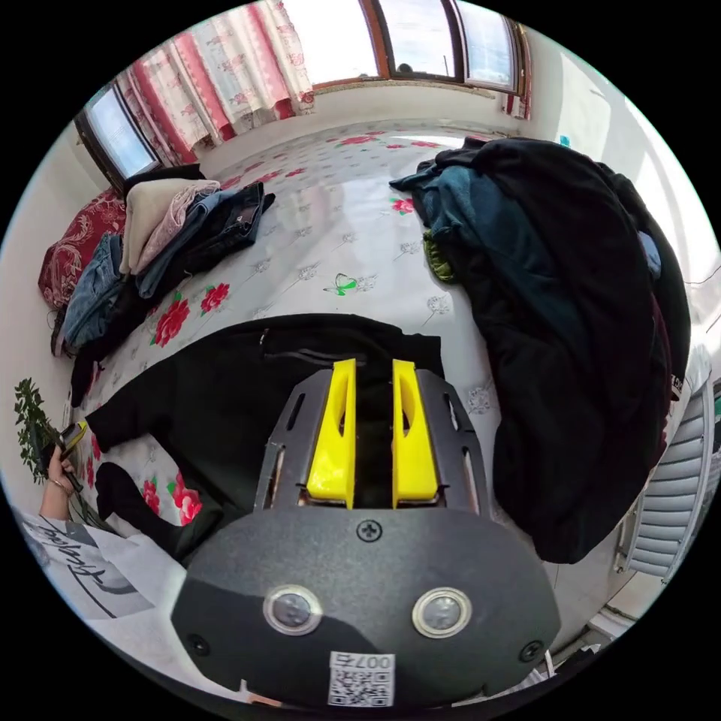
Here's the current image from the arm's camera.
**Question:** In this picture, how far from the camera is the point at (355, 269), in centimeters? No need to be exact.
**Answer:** 41 centimeters

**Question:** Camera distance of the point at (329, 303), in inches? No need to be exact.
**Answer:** 15 inches

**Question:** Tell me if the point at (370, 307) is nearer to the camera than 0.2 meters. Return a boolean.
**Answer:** False

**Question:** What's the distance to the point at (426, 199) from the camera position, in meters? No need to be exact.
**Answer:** 0.42 meters

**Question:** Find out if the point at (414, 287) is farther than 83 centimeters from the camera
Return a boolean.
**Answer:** False

